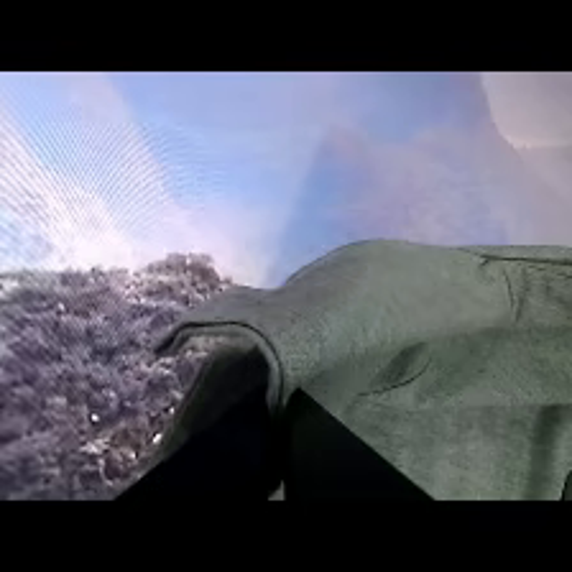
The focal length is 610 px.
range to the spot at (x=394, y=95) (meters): 0.340
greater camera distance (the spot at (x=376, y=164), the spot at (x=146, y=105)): spot at (x=376, y=164)
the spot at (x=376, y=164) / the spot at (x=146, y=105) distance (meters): 0.129
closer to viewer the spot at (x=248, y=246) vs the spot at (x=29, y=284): spot at (x=29, y=284)
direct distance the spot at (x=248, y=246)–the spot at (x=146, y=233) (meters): 0.051
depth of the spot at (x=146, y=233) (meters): 0.277
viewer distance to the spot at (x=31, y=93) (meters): 0.256
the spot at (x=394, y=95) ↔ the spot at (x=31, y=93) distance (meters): 0.190
